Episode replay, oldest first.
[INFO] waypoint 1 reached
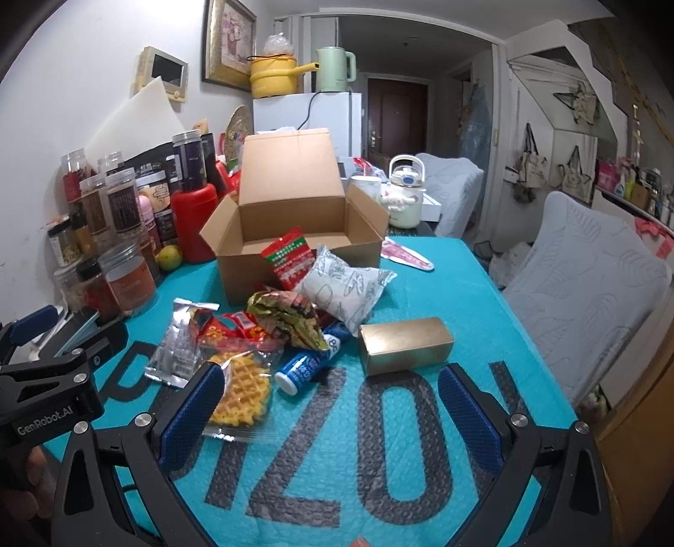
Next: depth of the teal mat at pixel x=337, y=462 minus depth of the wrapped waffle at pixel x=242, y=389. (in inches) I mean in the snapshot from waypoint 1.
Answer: -1.4
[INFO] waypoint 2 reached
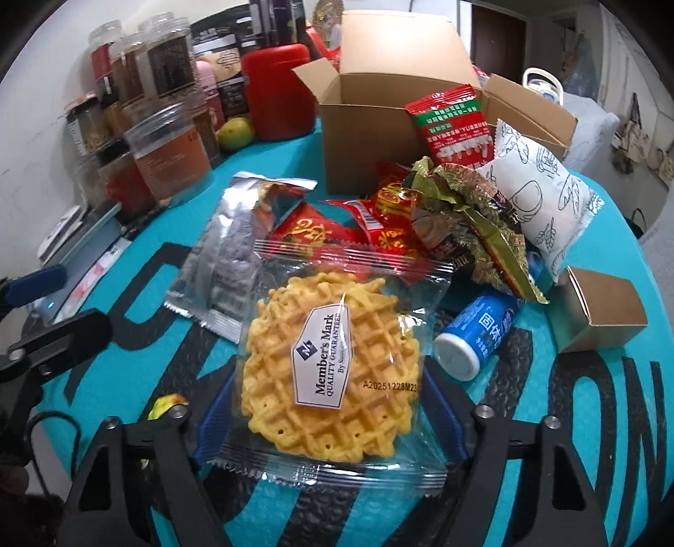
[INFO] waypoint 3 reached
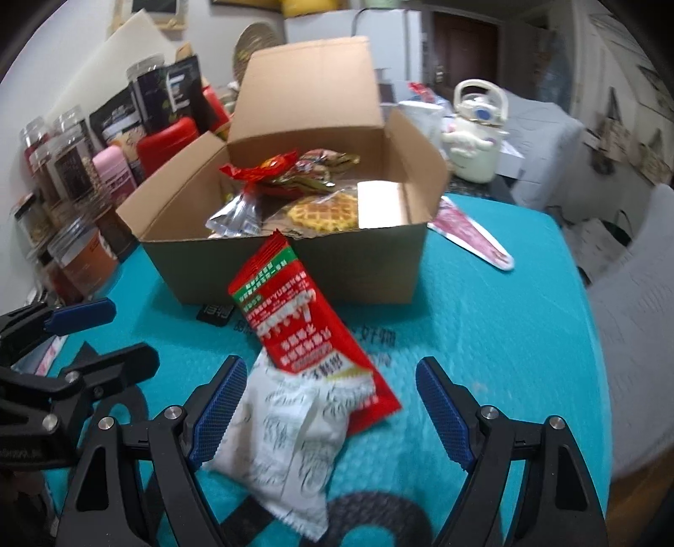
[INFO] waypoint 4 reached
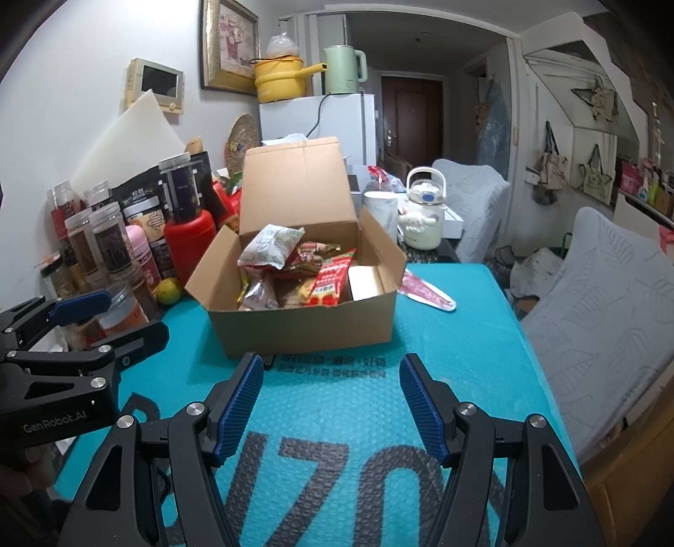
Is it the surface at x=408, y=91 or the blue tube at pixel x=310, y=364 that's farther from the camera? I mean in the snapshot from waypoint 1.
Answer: surface at x=408, y=91
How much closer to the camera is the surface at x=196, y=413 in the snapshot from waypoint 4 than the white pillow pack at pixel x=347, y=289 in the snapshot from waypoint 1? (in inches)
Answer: 8.3
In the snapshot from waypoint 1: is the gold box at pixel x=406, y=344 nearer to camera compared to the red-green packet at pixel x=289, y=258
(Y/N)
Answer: Y.
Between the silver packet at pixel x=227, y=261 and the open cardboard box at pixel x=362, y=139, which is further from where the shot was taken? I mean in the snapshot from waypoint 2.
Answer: open cardboard box
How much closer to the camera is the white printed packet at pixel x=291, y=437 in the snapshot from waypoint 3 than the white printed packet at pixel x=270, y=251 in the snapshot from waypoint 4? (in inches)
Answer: 10.8
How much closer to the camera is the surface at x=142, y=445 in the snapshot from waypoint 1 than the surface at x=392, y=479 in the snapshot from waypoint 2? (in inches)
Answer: 1.3
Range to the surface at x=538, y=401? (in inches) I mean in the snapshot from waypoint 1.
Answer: 8.0
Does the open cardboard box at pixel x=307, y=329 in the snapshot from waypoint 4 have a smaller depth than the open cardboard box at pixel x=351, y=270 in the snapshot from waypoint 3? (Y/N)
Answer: N.
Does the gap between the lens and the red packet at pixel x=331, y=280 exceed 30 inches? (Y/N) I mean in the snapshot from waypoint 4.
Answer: N.
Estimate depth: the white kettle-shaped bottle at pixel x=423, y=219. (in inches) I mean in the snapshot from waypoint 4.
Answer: 20.8
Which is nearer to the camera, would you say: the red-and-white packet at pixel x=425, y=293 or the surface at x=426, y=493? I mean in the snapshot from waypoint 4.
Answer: surface at x=426, y=493
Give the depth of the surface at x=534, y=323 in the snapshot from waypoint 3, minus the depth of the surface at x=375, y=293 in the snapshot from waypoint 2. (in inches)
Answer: 2.7
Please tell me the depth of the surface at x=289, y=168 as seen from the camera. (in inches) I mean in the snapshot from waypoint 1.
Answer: 21.7
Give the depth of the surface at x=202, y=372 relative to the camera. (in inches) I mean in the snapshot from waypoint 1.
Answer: 3.7
